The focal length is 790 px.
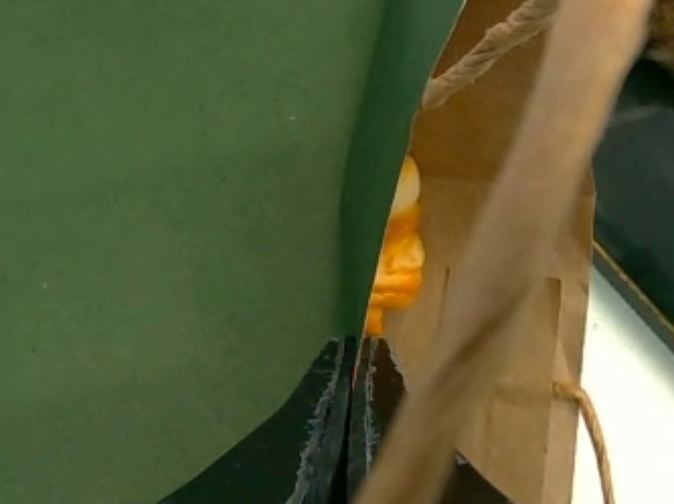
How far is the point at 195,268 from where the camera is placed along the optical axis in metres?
0.220

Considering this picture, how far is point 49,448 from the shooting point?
0.226m

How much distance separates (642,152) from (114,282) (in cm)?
33.6

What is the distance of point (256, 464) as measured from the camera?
0.293 ft

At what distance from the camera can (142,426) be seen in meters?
0.222

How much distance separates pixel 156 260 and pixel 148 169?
0.025m

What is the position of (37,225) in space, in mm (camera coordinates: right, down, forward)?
(-82, -8, 226)

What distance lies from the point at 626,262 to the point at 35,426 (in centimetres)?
30.7

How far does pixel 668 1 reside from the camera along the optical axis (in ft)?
1.428

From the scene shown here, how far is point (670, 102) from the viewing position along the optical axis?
47.0 centimetres

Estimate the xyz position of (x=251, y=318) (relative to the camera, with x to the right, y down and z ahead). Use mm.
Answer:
(-23, 18, 219)

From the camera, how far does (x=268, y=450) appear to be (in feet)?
0.306

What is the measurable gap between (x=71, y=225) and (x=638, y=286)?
0.300 metres

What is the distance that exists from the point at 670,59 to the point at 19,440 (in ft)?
1.335

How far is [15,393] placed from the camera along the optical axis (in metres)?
0.227

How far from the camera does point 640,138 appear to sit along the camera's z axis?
45.2 cm

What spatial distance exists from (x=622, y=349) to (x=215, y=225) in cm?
25.9

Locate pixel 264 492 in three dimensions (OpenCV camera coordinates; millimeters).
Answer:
(-7, 24, 81)
